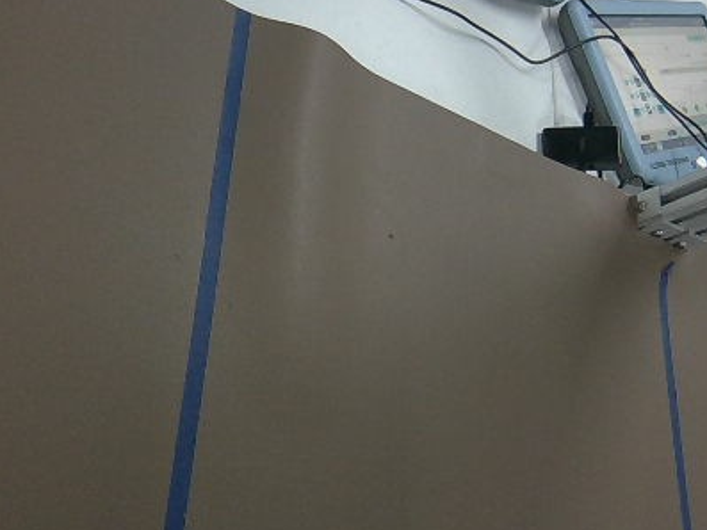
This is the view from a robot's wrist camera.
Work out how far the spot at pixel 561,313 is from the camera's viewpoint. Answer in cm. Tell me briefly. The camera sees the spot at pixel 561,313 at a depth of 60 centimeters.
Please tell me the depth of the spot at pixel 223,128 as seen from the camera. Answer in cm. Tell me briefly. In camera coordinates, the spot at pixel 223,128 has a depth of 47 centimeters.
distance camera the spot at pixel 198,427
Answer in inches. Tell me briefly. The distance between the lens and the spot at pixel 198,427 is 16 inches.
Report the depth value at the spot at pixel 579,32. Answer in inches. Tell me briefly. From the lens, the spot at pixel 579,32 is about 35 inches away.
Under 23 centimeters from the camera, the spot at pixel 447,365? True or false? False
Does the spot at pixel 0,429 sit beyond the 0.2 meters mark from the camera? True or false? True
